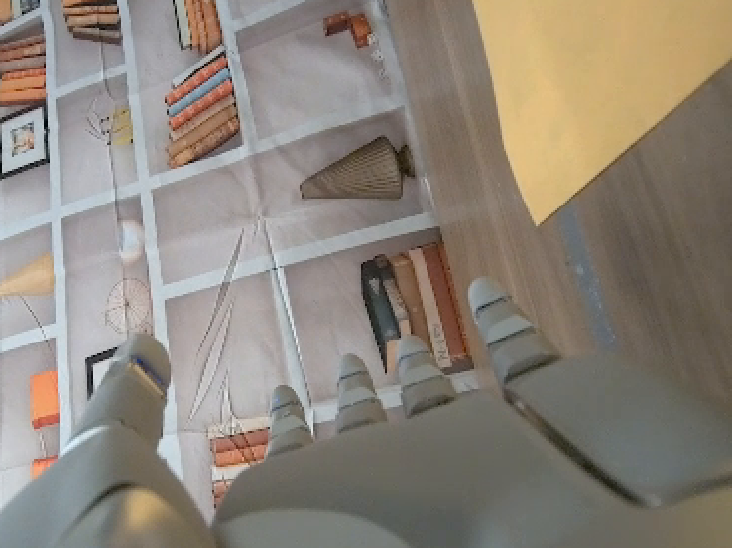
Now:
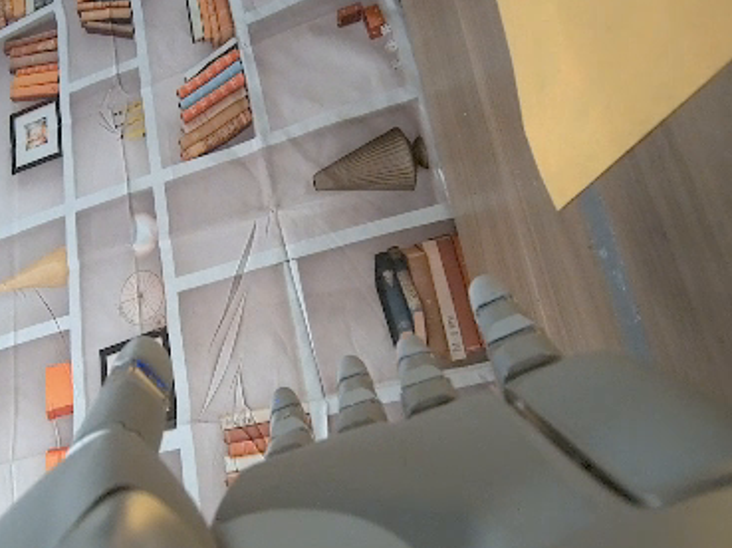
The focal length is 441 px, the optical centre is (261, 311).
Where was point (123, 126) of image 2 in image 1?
[111, 132]
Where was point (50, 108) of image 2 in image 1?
[36, 113]
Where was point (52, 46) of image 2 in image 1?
[40, 51]
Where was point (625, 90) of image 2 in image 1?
[598, 112]
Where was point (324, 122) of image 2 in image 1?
[311, 130]
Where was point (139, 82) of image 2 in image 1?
[127, 88]
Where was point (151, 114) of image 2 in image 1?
[139, 120]
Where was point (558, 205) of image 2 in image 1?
[536, 221]
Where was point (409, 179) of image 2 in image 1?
[396, 188]
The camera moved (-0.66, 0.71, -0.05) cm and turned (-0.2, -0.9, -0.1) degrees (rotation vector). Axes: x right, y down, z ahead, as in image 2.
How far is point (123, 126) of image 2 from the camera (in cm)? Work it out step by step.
In image 1: (111, 132)
Lens distortion: small, but non-square pixels can throw off triangulation
Estimated depth ≈ 62.8 cm
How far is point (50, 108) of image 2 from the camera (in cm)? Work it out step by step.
In image 1: (36, 113)
Lens distortion: small, but non-square pixels can throw off triangulation
Estimated depth ≈ 67.8 cm
